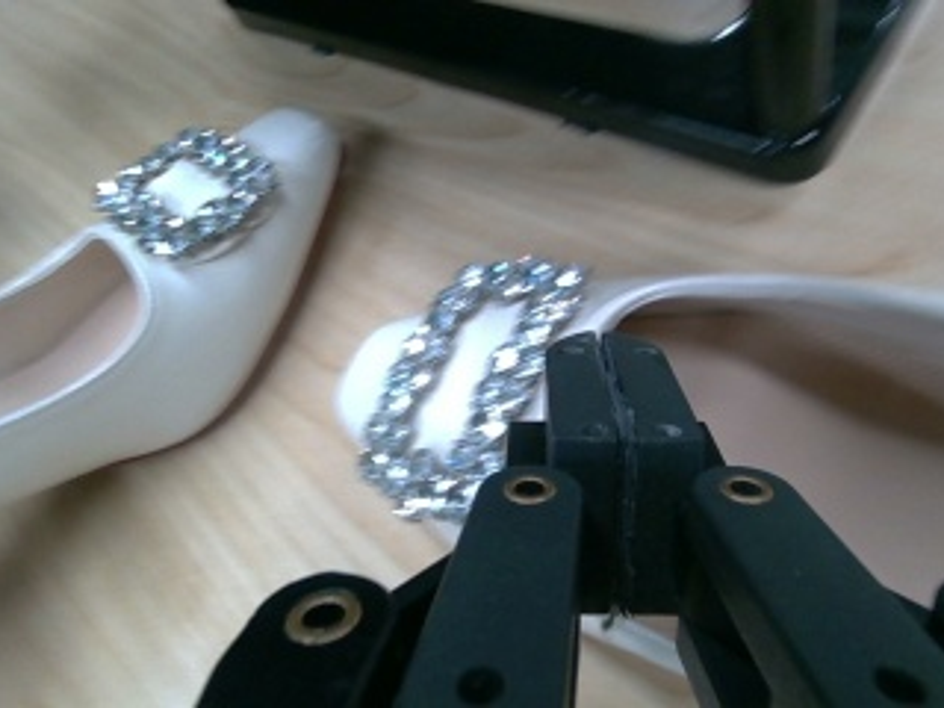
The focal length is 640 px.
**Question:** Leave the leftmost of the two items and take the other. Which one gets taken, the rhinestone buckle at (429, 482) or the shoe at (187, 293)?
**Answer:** the rhinestone buckle

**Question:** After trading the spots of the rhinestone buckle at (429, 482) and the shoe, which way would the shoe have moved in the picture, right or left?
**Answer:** right

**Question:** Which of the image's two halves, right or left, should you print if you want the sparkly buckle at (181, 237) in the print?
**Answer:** left

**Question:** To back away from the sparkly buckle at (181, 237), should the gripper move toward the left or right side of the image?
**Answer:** right

